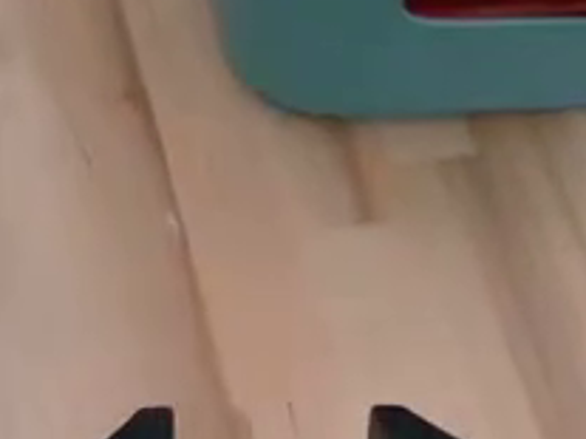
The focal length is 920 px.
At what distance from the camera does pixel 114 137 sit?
36.5cm

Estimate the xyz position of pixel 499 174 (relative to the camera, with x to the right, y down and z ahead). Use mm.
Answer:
(86, -18, 402)

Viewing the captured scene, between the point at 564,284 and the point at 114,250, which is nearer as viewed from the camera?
the point at 114,250

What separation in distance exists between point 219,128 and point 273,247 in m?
0.058

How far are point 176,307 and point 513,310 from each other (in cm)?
13.3

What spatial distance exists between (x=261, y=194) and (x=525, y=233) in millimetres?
110

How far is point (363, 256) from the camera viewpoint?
14.38 inches

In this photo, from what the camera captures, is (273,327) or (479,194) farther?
(479,194)

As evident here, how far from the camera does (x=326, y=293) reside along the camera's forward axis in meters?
0.353

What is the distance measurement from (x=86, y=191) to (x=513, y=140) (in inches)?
7.36

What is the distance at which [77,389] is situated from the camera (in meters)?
0.309

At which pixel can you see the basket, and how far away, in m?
[567,49], 0.369 m

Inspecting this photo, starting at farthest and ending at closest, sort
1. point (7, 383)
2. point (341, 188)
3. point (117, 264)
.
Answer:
point (341, 188) > point (117, 264) > point (7, 383)

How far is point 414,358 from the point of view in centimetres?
34.8

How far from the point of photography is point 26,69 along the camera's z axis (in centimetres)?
37.1

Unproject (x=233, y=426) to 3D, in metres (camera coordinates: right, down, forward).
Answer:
(-0.021, 0.072, 0.317)

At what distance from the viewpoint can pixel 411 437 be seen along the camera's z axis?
96mm

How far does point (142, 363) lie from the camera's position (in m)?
0.320
